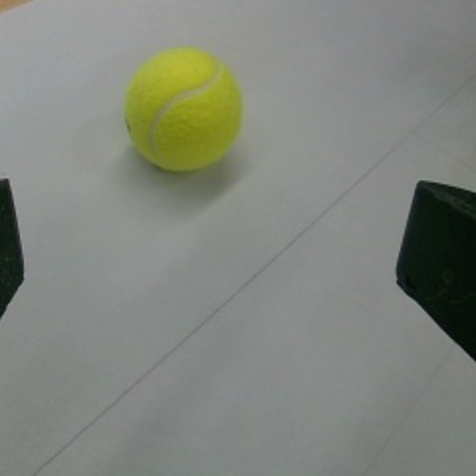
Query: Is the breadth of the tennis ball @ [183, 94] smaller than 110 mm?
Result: Yes
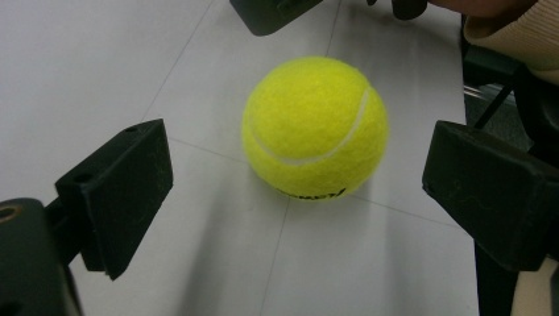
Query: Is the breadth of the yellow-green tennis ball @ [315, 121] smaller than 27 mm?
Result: No
